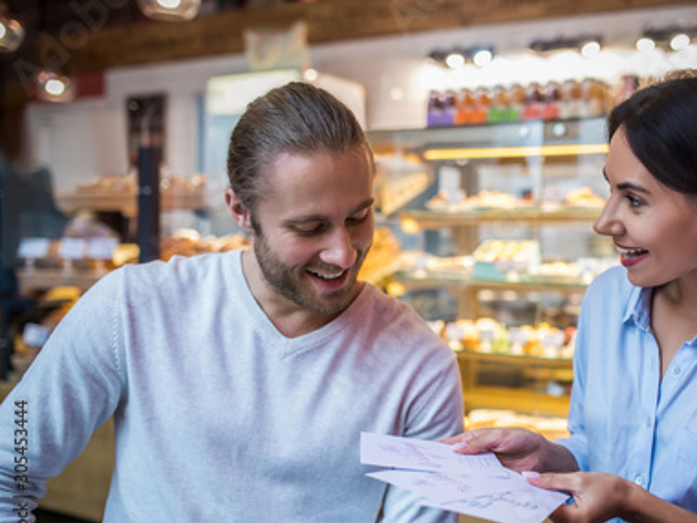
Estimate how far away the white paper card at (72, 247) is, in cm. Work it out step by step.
Opposite edges: (58, 248), (86, 248)
Actual size ≈ 15.9 cm
Size in the image = 86 - 58 = 28 px
Focal length ≈ 780 px
Depth = focal length · actual size / size in the image = 780 · 15.9 / 28 = 442.9 cm
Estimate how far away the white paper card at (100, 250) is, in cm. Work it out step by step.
Opposite edges: (87, 244), (118, 244)
Actual size ≈ 17.8 cm
Size in the image = 118 - 87 = 31 px
Depth = focal length · actual size / size in the image = 780 · 17.8 / 31 = 447.9 cm
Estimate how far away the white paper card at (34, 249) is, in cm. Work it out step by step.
Opposite edges: (17, 248), (49, 248)
Actual size ≈ 18.4 cm
Size in the image = 49 - 17 = 32 px
Depth = focal length · actual size / size in the image = 780 · 18.4 / 32 = 448.5 cm
